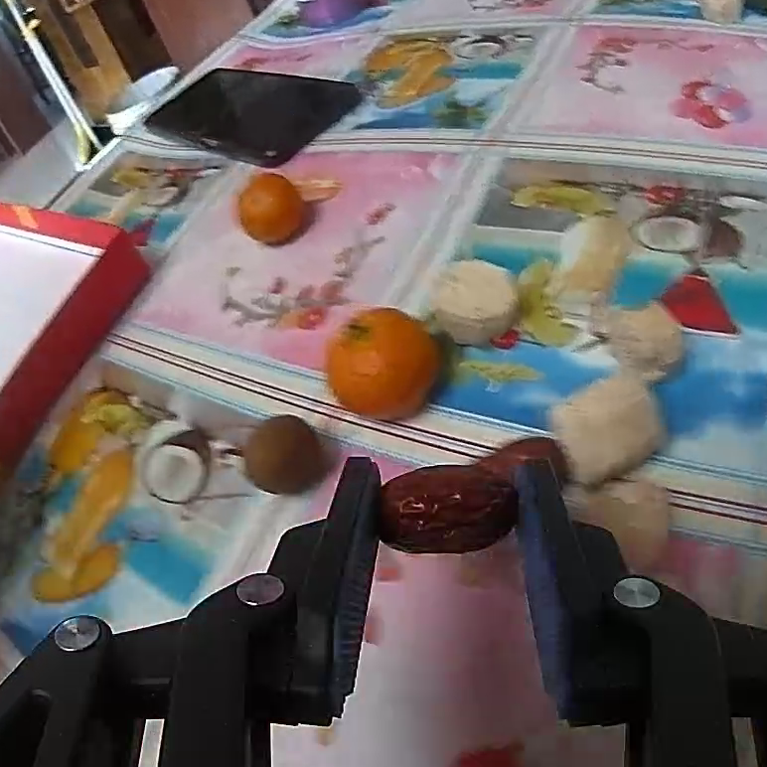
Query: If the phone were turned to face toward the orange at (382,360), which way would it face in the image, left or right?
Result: right
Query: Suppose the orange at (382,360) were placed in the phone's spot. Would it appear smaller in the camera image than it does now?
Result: yes
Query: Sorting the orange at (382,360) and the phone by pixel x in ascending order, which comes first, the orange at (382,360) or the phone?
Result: the phone
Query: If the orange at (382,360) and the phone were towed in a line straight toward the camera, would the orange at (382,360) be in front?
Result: yes
